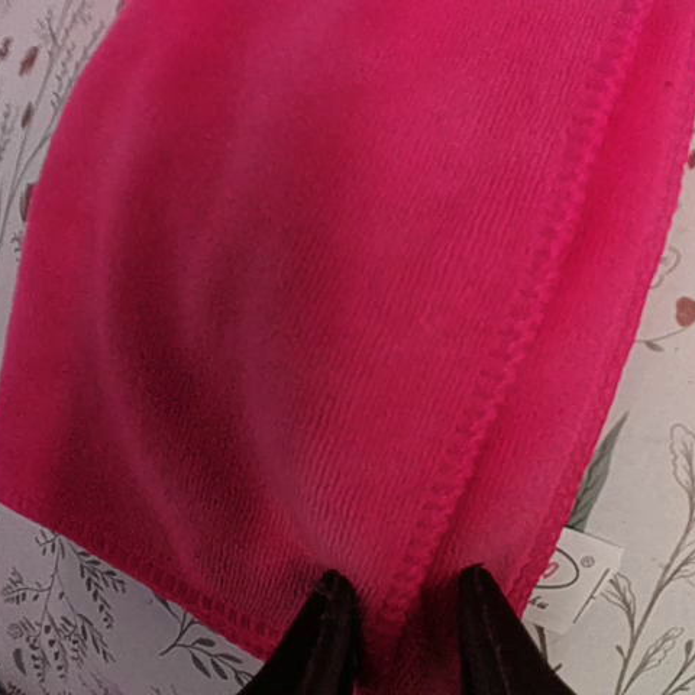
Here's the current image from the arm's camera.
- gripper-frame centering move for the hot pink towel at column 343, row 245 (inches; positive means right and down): (-0.4, -2.6)
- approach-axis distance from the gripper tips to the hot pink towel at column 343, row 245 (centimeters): 1.9
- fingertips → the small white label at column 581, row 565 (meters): 0.037
